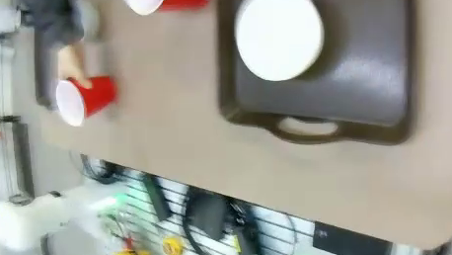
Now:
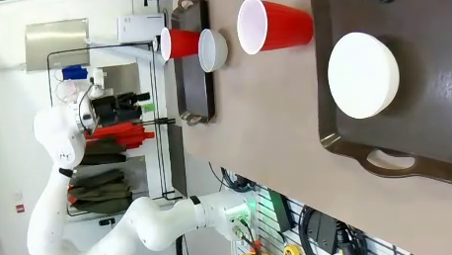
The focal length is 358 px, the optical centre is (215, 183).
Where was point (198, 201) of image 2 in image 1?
[61, 195]
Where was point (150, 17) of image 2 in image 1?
[2, 8]
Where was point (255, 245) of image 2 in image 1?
[127, 241]
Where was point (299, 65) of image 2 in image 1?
[192, 31]
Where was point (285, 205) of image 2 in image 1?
[160, 193]
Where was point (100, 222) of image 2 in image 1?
out of view
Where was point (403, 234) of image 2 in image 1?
[322, 206]
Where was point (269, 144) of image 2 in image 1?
[149, 123]
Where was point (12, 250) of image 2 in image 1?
out of view
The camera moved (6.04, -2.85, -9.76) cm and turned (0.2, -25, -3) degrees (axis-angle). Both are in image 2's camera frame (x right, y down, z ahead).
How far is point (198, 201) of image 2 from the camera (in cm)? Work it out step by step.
Same point in image 1: (61, 195)
Lens distortion: too large to triangulate
Depth: about 121.7 cm
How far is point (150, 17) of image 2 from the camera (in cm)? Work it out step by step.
Same point in image 1: (2, 8)
Lens distortion: too large to triangulate
Depth: about 384.8 cm
